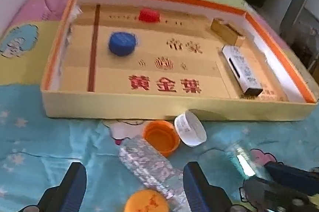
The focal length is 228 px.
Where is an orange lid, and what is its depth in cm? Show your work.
Pixel: (160, 136)
Endpoints: (148, 122), (177, 148)
Size in the image = sqrt((177 - 148)^2 + (148 - 122)^2) = 39 px
Actual size ≈ 3.2 cm
Distance from the camera = focal length * actual size / size in the image = 228 * 3.2 / 39 = 18.7 cm
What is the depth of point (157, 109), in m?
0.189
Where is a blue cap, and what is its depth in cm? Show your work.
Pixel: (122, 43)
Endpoints: (108, 44), (137, 44)
Size in the image = 137 - 108 = 29 px
Actual size ≈ 3.2 cm
Distance from the camera = focal length * actual size / size in the image = 228 * 3.2 / 29 = 25.2 cm
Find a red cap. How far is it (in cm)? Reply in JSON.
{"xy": [149, 15], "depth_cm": 30.6}
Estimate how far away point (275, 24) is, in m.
1.820
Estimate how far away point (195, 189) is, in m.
0.098
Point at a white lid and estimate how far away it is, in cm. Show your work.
Pixel: (190, 127)
Endpoints: (181, 114), (199, 145)
Size in the image = sqrt((199 - 181)^2 + (145 - 114)^2) = 36 px
Actual size ≈ 3.0 cm
Distance from the camera = focal length * actual size / size in the image = 228 * 3.0 / 36 = 19.0 cm
